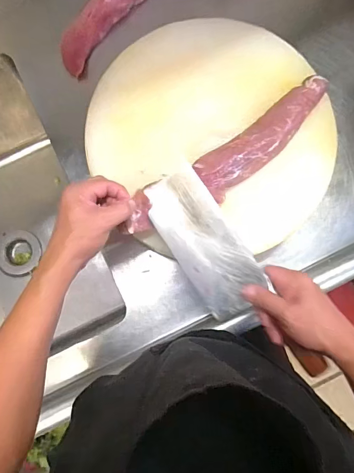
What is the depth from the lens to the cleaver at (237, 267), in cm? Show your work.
Edge pixels: (174, 173), (313, 375)
Actual size across the line of sight ≈ 31.0 cm
Apparent size = √((313 − 174)² + (375 − 173)²) = 245 px
Focal length ≈ 370 px
Distance = focal length × actual size ÷ apparent size = 370 × 31.0 ÷ 245 = 46.8 cm
